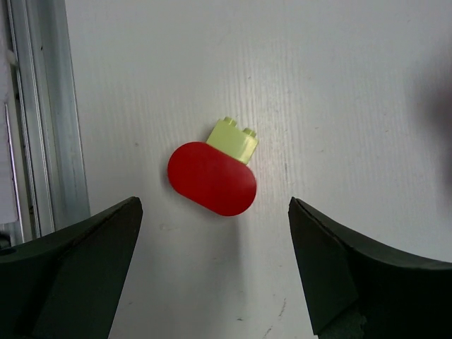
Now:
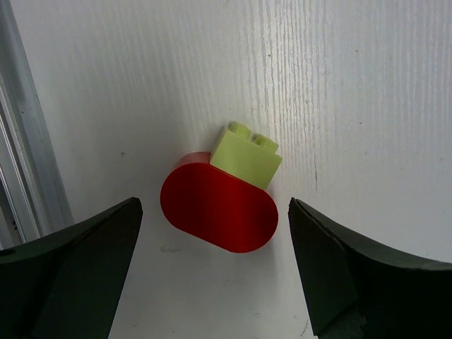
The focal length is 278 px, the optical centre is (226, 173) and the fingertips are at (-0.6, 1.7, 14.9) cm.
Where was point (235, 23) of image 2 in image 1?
[225, 56]
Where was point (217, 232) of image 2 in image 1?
[210, 196]
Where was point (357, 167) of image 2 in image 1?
[316, 161]
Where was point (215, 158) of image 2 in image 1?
[209, 139]
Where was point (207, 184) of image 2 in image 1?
[204, 158]
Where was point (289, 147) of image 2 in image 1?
[264, 143]
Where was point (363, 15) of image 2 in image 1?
[312, 55]
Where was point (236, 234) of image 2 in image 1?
[224, 199]
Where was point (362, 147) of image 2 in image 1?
[319, 146]
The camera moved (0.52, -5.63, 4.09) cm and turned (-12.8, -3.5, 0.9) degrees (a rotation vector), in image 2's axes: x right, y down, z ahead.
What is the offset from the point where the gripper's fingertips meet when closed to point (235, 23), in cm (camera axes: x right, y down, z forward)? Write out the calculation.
Same point in image 1: (225, 56)
Lens distortion: small
With the camera's turn undone = (225, 56) rotated by (12.8, 3.5, -0.9) degrees = (240, -27)
Disparity in y = -27 - 23 = -50 px
Pixels from centre = -27 - 173 = -200 px
Depth = (focal length * move down - pixels from centre * move ahead) / disparity = (278 * (-5.63) - (-200) * 4.09) / (-50) = (-1565.14 - (-818)) / (-50) = -747.14 / (-50) = 14.9 cm
Right of the camera = (x - centre x) * depth / focal length = (235 - 226) * 14.9 / 278 = 0.5 cm
Down from the camera = (y - centre y) * depth / focal length = (23 - 173) * 14.9 / 278 = -8.0 cm
Offset = (right, down, depth) - fingertips = (0.5, -8.0, 14.9) - (-0.6, 1.7, 14.9) = (1.1, -9.7, 0.0) cm
Between the fingers? no
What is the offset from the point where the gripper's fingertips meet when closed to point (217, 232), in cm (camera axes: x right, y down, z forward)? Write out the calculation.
Same point in image 1: (210, 196)
Lens distortion: small
With the camera's turn undone = (210, 196) rotated by (12.8, 3.5, -0.9) degrees = (227, 134)
Disparity in y = 134 - 232 = -98 px
Pixels from centre = 134 - 173 = -39 px
Depth = (focal length * move down - pixels from centre * move ahead) / disparity = (278 * (-5.63) - (-39) * 4.09) / (-98) = (-1565.14 - (-159.51)) / (-98) = -1405.63 / (-98) = 14.3 cm
Right of the camera = (x - centre x) * depth / focal length = (217 - 226) * 14.3 / 278 = -0.5 cm
Down from the camera = (y - centre y) * depth / focal length = (232 - 173) * 14.3 / 278 = 3.0 cm
Offset = (right, down, depth) - fingertips = (-0.5, 3.0, 14.3) - (-0.6, 1.7, 14.9) = (0.1, 1.3, -0.6) cm
Between the fingers? yes
